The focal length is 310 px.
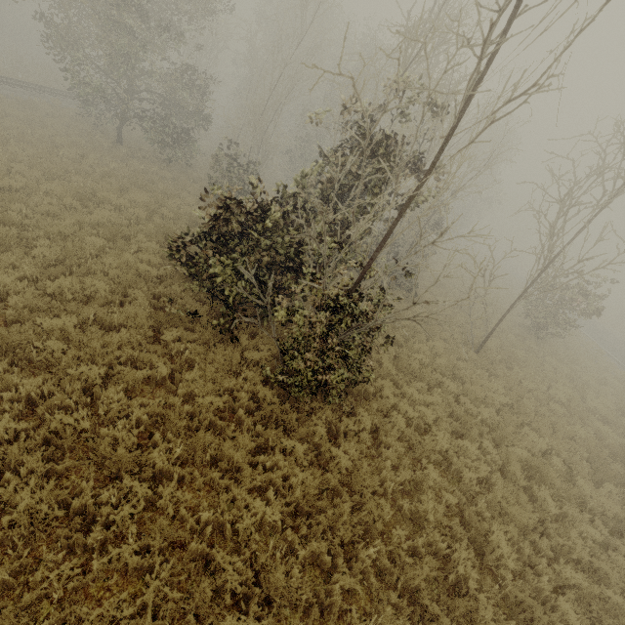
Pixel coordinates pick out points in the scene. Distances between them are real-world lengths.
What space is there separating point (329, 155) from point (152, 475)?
326 inches

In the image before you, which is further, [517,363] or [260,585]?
[517,363]

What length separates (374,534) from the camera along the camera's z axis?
17.5ft

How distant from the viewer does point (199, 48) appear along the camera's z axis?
62.5ft

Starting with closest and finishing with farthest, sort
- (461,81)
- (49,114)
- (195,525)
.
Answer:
1. (195,525)
2. (461,81)
3. (49,114)

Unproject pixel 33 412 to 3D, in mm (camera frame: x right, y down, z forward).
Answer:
(-4506, 1618, 5051)

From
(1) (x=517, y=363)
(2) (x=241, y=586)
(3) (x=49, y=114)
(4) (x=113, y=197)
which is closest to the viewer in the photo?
(2) (x=241, y=586)

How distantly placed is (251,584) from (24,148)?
18.5 m

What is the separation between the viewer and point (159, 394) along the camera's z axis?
613 cm

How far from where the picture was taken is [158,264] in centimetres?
1003

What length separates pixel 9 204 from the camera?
30.0ft

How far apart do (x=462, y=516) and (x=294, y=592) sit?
4.13 m

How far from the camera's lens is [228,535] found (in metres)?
4.54

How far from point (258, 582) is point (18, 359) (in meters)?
5.50

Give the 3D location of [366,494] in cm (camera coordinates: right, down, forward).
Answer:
(97, 326, 559)

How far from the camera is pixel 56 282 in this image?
22.4ft

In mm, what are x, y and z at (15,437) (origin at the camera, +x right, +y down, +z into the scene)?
(-4330, 1813, 4551)

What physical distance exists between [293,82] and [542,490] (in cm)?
2181

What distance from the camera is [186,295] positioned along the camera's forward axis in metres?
8.49

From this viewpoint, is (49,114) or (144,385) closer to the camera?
(144,385)

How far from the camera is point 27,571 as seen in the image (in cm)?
359

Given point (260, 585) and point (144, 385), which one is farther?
point (144, 385)

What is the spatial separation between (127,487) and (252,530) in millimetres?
1907
